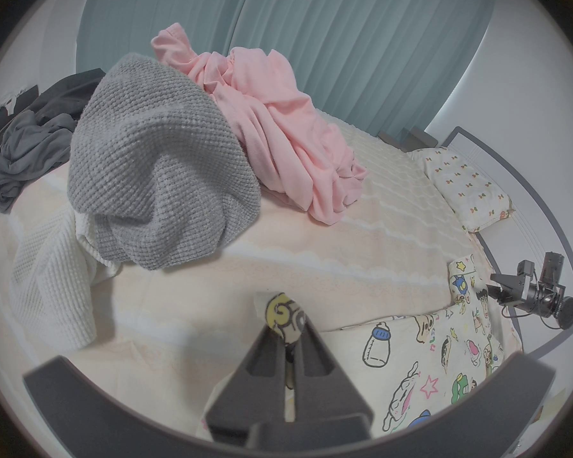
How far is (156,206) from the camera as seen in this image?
0.228 feet

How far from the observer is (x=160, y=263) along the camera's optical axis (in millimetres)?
82

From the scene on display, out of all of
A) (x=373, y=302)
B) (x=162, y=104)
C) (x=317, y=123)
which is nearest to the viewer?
(x=162, y=104)

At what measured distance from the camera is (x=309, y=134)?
0.149m

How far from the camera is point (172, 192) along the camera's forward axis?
0.072 metres

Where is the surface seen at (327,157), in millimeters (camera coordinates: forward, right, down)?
(160, 42, -74)

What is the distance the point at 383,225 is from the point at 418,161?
37.19 inches

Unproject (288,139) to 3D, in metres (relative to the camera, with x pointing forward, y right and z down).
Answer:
(0.141, 0.002, -0.083)

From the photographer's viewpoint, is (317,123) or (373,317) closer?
(373,317)

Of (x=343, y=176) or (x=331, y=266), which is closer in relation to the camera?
(x=331, y=266)

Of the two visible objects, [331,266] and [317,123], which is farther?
[317,123]

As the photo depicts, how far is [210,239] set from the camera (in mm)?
101

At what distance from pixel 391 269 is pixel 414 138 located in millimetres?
1514

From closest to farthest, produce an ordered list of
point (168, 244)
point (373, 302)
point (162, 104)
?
point (162, 104)
point (168, 244)
point (373, 302)

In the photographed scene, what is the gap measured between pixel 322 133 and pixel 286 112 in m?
0.079

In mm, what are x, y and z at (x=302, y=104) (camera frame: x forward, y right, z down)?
(143, 16, -126)

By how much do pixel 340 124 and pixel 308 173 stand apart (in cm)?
74.4

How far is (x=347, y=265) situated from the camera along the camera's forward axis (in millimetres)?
163

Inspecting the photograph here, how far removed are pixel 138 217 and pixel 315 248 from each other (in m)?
0.144

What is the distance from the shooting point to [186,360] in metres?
0.074

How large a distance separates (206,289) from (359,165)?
0.275 m

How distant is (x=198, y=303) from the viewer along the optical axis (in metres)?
0.098

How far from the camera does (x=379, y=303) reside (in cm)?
14.6
